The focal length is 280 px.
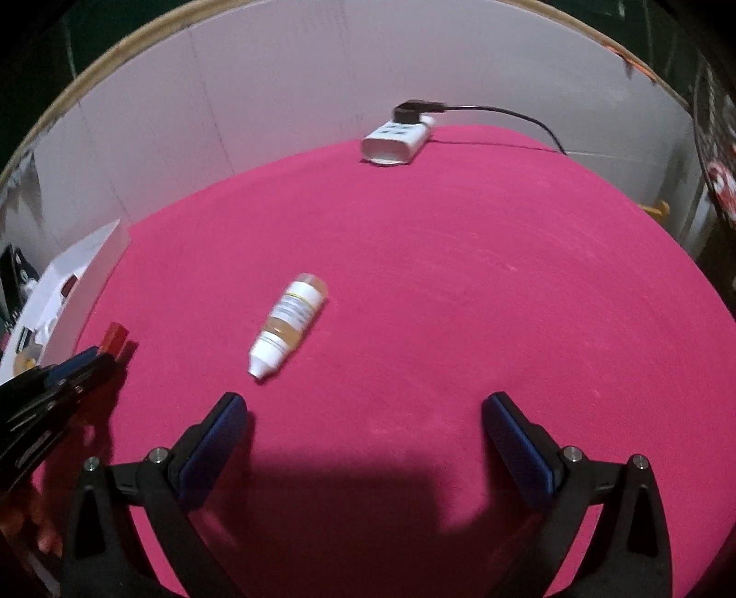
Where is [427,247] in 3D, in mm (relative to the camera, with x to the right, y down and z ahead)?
(40, -41, 179)

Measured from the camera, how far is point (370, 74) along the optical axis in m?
0.279

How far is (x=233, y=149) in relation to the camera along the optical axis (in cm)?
30.8

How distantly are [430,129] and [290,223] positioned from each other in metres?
0.228

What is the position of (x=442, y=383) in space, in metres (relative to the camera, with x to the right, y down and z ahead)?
(0.035, 0.033, 0.121)

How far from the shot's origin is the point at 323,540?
84 mm

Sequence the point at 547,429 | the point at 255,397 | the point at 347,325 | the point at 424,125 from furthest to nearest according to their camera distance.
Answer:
the point at 424,125, the point at 347,325, the point at 255,397, the point at 547,429

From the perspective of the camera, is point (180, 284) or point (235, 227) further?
point (235, 227)

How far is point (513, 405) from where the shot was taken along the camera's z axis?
9.1 cm

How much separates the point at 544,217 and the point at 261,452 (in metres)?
0.248

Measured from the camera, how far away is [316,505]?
3.71 inches

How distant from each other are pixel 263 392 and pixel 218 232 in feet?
0.596

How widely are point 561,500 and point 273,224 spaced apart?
0.824 ft

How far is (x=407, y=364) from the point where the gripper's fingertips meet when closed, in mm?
22

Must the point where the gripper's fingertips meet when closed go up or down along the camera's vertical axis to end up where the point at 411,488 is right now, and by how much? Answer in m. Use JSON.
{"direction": "down", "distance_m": 0.034}

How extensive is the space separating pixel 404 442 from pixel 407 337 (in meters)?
0.052

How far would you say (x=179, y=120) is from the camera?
24.9cm

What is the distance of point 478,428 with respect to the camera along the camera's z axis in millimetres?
106

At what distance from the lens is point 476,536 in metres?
0.077

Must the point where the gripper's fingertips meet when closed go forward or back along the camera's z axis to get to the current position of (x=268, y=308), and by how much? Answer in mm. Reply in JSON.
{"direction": "forward", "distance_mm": 35}

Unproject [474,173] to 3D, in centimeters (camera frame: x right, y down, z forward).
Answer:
(10.8, -13.4, 24.1)

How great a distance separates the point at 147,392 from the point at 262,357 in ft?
0.317

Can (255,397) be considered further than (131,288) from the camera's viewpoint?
No

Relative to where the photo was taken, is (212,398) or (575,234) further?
(575,234)

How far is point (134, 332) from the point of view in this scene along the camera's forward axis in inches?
6.74

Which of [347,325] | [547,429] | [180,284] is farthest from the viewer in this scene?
[180,284]

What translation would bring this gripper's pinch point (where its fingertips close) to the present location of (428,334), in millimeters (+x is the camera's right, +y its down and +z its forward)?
(30, -25, 9)
